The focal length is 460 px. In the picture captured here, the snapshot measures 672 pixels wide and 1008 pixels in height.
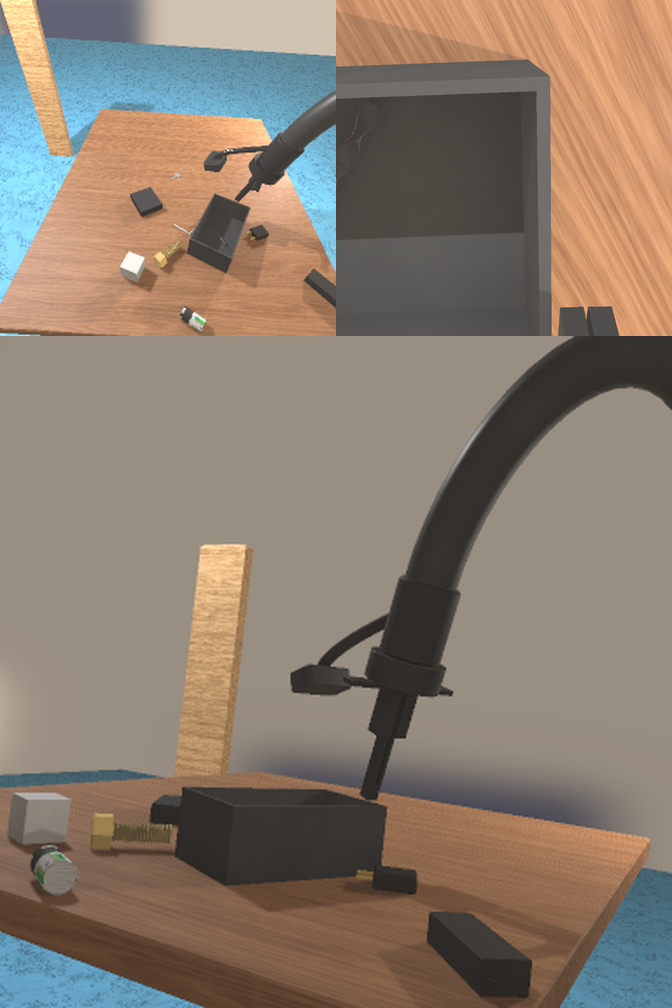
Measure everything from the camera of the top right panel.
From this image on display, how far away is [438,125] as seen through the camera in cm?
17.3

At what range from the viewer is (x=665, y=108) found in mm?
176

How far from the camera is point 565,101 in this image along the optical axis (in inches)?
6.86

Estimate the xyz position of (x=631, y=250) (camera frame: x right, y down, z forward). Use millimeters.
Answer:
(53, 34, 193)

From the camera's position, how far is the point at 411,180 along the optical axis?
0.179 metres

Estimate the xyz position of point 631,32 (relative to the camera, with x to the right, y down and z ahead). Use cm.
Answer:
(4.7, -4.9, 16.8)

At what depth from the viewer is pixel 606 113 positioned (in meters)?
0.176

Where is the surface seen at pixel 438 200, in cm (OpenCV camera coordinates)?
(-2.6, 1.3, 18.1)

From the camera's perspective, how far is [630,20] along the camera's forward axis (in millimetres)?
167

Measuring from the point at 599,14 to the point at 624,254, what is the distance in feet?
0.317

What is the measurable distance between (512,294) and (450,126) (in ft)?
0.248

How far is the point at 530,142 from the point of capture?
0.430 feet

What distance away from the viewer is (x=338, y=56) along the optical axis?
0.168m

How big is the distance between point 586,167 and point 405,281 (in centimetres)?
8.8

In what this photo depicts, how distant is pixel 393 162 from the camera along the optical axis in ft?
0.578
